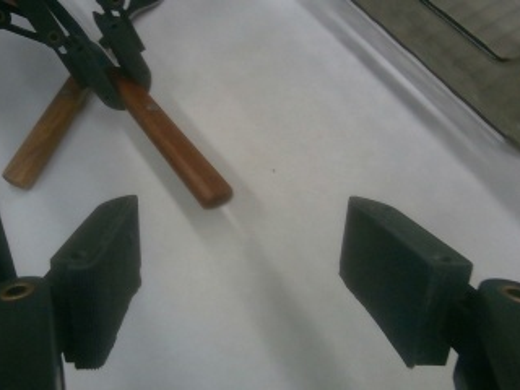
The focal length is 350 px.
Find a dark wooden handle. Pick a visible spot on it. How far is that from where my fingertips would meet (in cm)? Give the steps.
Where the fingertips would meet: at (237, 215), depth ≈ 11.2 cm
Dark wooden handle: at (31, 158), depth ≈ 19.7 cm
Ahead = object depth - fingertip depth = 19.7 - 11.2 = 8.5 cm
Right of the fingertips ≈ -10.8 cm
Down from the fingertips ≈ -2.7 cm
Straight-line distance = √(ahead² + right² + down²) = √(8.5² + (-10.8)² + (-2.7)²) = 14.0 cm
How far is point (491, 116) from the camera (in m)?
0.167
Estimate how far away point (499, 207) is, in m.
0.158
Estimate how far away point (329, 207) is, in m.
0.171
